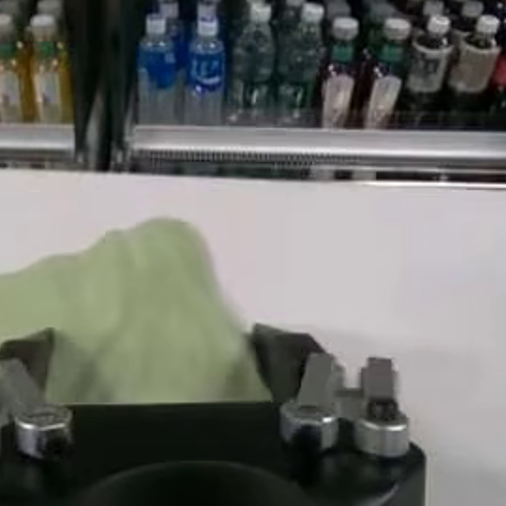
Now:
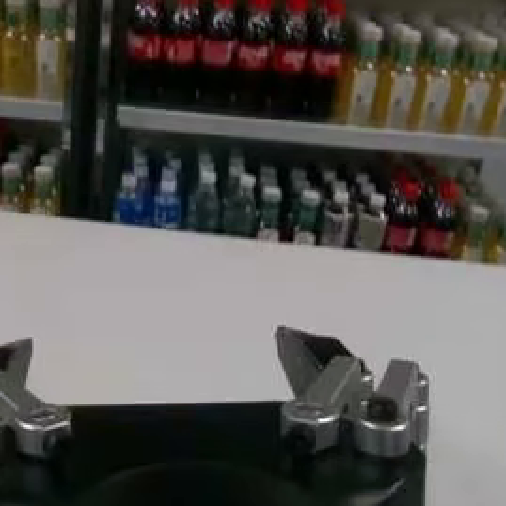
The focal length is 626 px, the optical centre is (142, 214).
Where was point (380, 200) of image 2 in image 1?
[492, 25]
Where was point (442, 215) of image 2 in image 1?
out of view
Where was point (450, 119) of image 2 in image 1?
out of view
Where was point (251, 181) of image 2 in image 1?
[317, 13]
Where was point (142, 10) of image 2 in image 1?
out of view
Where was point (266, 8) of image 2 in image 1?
out of view
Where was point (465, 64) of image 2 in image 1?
out of view
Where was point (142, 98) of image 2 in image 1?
out of view
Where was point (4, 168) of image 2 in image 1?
out of view
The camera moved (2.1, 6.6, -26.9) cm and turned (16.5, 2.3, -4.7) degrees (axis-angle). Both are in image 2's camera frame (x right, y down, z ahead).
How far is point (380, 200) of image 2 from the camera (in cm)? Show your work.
Same point in image 1: (492, 25)
Lens distortion: small
With the camera's turn undone = (492, 25) rotated by (-16.5, -2.3, 4.7) degrees = (454, 239)
Disparity in x = 454 − 380 = 74 px
Pixels from centre = 454 − 142 = 312 px
Depth = (focal length × move right − pixels from centre × move ahead) ÷ disparity = (626 × 2.1 − 312 × (-26.9)) ÷ 74 = (1314.6 − (-8392.8)) ÷ 74 = 9707.4 ÷ 74 = 131.2 cm
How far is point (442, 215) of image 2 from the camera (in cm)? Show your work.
Same point in image 1: out of view, so can't triangulate
Depth ≈ 127.5 cm
